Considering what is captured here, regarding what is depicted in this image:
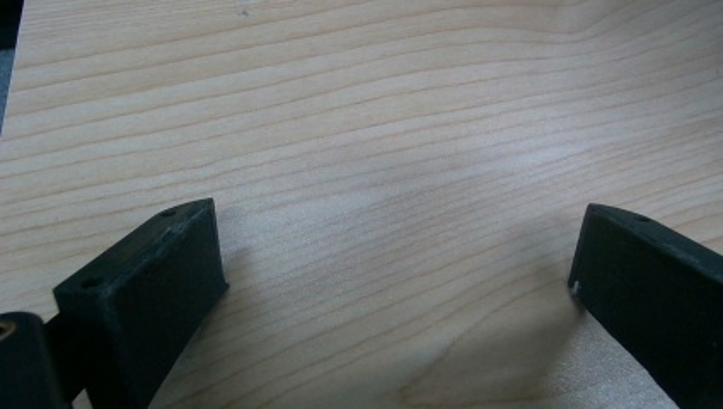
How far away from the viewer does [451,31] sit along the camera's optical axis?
5.43 inches

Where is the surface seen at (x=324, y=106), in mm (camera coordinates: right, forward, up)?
(-12, 123, 33)

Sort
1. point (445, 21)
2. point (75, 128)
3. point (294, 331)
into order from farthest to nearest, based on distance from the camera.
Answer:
1. point (445, 21)
2. point (75, 128)
3. point (294, 331)

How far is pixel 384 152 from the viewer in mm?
116

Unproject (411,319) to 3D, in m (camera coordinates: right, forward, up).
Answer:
(0.013, 0.095, -0.029)

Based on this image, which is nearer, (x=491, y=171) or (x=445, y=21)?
(x=491, y=171)

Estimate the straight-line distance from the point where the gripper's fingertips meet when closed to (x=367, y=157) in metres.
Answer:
0.023

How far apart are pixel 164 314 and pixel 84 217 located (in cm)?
6.1

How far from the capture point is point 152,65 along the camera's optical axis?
0.422 feet

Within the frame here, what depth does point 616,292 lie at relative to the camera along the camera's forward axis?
75 mm

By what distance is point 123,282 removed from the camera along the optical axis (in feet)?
0.185

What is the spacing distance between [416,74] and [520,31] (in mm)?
46

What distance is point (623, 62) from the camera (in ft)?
0.435

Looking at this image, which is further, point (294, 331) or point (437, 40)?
point (437, 40)

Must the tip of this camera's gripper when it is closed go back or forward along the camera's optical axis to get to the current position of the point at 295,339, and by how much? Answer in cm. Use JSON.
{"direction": "back", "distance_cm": 2.1}

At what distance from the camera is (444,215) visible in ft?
0.350

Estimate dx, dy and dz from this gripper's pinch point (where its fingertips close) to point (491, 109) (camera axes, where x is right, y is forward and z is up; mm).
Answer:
(34, 9, 39)

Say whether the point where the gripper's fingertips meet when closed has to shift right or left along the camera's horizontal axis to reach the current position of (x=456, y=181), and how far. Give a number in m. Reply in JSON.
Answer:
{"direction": "right", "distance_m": 0.019}

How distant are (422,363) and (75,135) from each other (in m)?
0.124

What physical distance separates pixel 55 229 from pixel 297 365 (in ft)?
0.258

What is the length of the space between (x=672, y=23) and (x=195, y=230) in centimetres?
18.3

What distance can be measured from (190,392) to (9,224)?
0.072 metres

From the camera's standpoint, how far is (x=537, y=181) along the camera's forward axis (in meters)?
0.112

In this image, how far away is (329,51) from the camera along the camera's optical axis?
13.3cm

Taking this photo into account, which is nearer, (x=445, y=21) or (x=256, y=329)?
(x=256, y=329)

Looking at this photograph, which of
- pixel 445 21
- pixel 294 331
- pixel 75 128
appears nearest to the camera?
pixel 294 331

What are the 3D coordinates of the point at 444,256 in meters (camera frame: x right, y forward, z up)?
(0.023, 0.102, -0.014)
